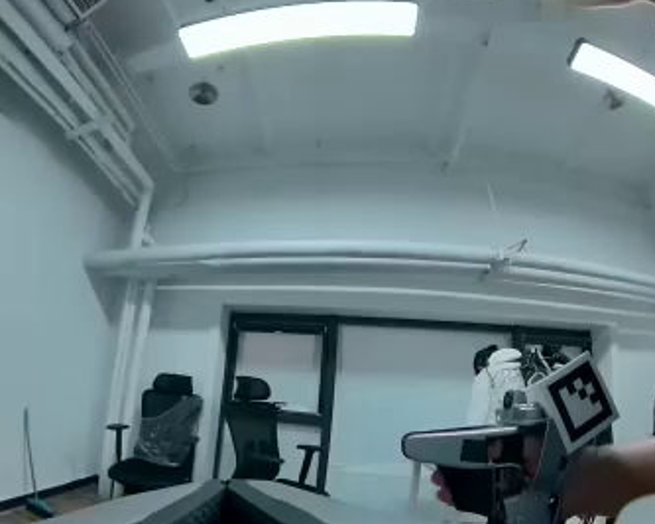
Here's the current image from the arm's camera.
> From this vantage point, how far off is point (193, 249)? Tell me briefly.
Measured from the camera, point (193, 249) is 206.0 centimeters away.
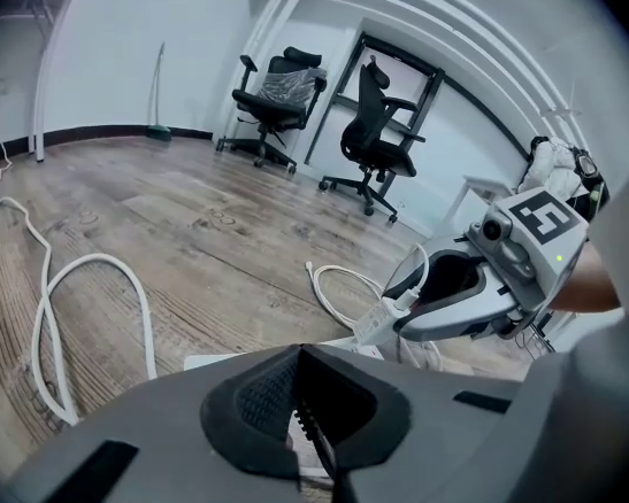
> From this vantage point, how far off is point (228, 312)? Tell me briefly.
Measured from the camera, point (228, 312) is 18.1 centimeters away.
